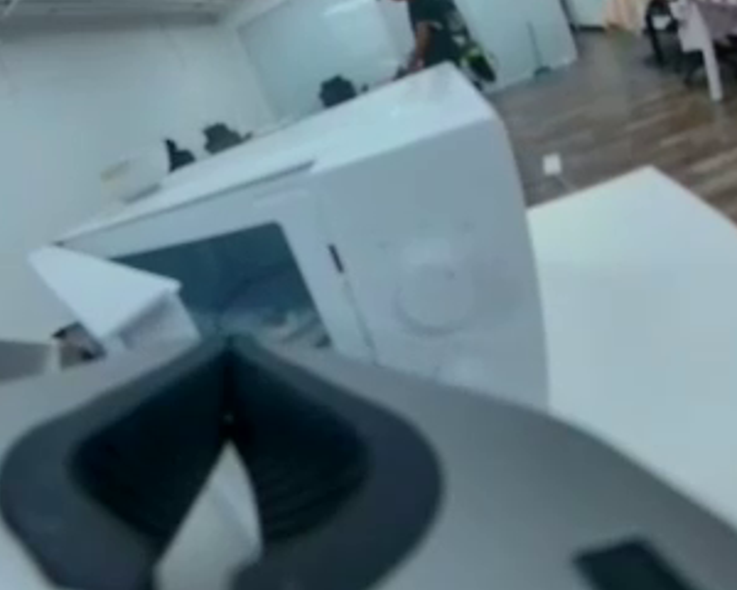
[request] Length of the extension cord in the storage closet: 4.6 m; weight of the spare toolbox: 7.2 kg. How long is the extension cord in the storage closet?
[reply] The extension cord is 4.6 m long.
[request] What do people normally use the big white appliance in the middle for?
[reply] Heating up food
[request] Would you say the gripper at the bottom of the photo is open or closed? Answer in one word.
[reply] Closed
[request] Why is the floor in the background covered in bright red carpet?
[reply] It isn't red carpet; the floor looks like brown wood planks.
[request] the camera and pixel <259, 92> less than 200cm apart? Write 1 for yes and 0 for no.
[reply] 0
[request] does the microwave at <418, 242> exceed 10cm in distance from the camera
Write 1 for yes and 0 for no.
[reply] 1
